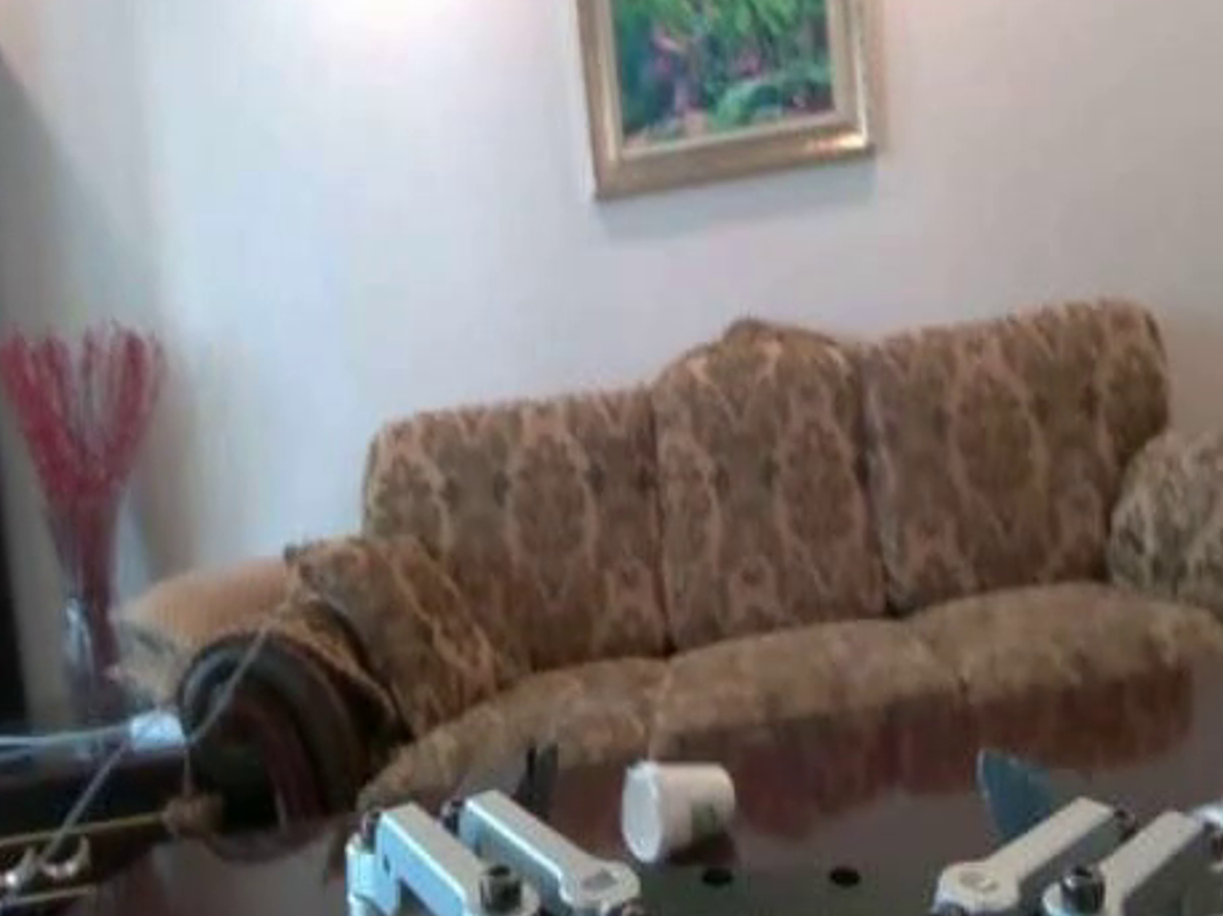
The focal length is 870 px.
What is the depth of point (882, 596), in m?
2.03
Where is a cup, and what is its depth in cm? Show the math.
Position in the image: (674, 805)
Edge pixels: (620, 811), (732, 811)
Apparent size = 732 - 620 = 112 px
Actual size ~ 10.9 cm
Distance = focal length * actual size / apparent size = 870 * 10.9 / 112 = 84.7 cm
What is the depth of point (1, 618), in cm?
237.2
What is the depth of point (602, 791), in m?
1.00
